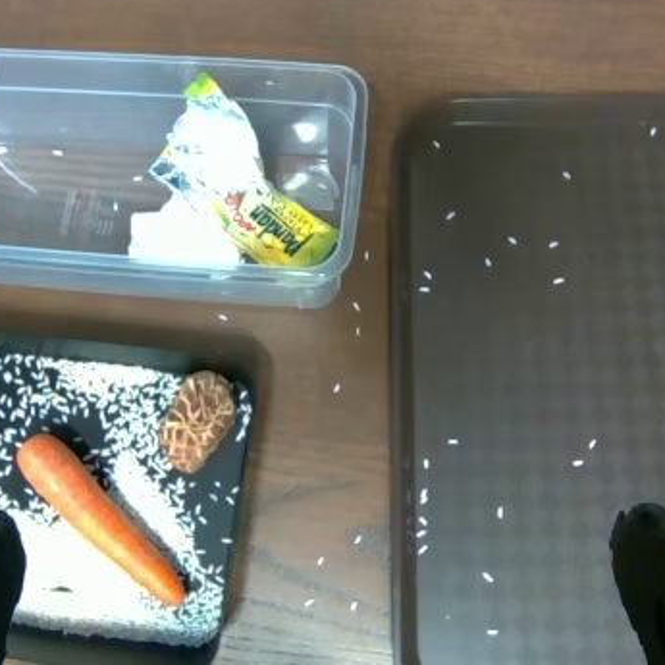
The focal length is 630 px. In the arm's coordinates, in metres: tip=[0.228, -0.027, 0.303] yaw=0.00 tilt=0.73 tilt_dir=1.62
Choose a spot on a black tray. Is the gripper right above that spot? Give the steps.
Black tray: at (646, 357)
Going straight down, the gripper lands at: (338, 504)
Error right in the picture ≈ 0.198 m
Error up in the picture ≈ 0.092 m
Picture right, in the arm's axes = (cos(yaw), sin(yaw)) = (cos(0.00), sin(0.00)) = (1.000, 0.000)
Picture up, in the arm's axes = (-sin(yaw), cos(yaw)) = (0.000, 1.000)
Move = error right · picture right + error up · picture up = 0.198 · (1.000, 0.000) + 0.092 · (0.000, 1.000) = (0.198, 0.092) m
Target = tip + move = (0.228, -0.027) + (0.198, 0.092) = (0.426, 0.065) m
Length of the move = √(0.198² + 0.092²) = 0.218 m
Lined up (within 0.02 m)? 0.218 ≥ 0.02, so no
